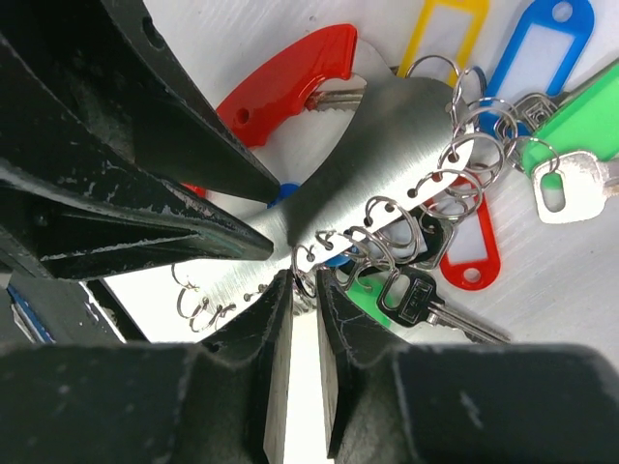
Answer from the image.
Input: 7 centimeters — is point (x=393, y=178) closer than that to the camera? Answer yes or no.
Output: No
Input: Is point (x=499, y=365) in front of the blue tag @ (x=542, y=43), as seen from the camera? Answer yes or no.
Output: Yes
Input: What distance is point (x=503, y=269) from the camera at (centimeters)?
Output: Somewhere near 14.2 centimeters.
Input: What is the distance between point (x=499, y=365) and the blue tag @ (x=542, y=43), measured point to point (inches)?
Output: ~5.3 inches
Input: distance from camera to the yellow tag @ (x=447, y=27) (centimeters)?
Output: Around 13.6 centimeters.
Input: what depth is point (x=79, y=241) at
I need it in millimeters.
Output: About 118 millimeters.
